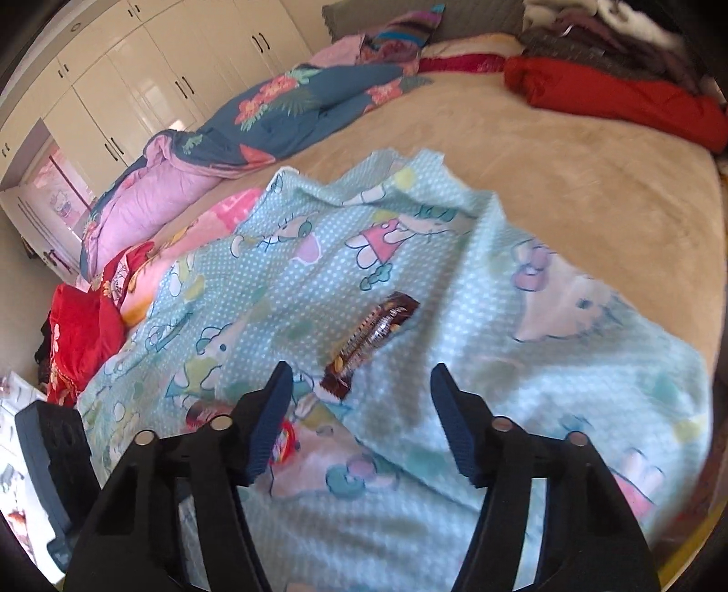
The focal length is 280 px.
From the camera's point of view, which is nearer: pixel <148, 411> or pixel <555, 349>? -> Pixel <555, 349>
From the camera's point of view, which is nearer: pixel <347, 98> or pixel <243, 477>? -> Pixel <243, 477>
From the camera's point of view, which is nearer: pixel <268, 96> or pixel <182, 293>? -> Pixel <182, 293>
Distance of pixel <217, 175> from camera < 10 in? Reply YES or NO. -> NO
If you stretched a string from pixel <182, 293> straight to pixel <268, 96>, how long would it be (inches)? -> 25.0 in
